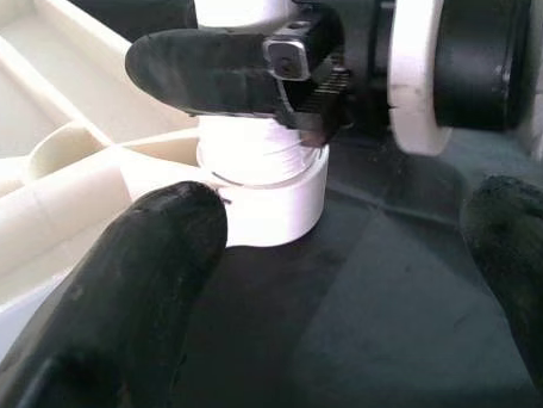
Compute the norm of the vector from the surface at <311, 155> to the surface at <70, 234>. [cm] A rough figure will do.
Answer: 10 cm.
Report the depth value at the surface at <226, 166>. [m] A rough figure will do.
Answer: 0.18 m.
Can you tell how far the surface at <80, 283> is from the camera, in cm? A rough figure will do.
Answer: 7 cm.
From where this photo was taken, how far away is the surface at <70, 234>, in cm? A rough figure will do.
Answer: 19 cm.
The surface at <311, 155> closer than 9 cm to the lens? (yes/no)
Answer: No.
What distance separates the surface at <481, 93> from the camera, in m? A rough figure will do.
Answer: 0.11 m.
